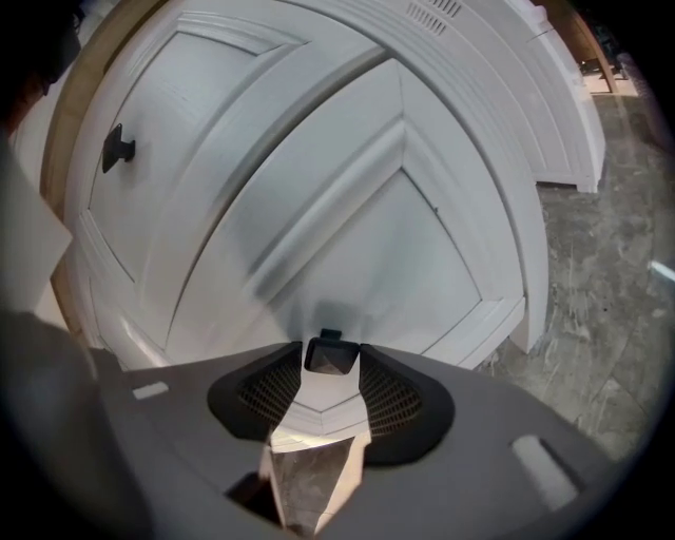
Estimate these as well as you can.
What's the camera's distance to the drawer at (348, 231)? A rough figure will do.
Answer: 10 cm.
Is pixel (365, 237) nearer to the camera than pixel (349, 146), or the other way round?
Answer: Pixel (349, 146).
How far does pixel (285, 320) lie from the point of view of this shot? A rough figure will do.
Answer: 11 cm.
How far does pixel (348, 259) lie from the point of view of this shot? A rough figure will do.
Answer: 10 cm.
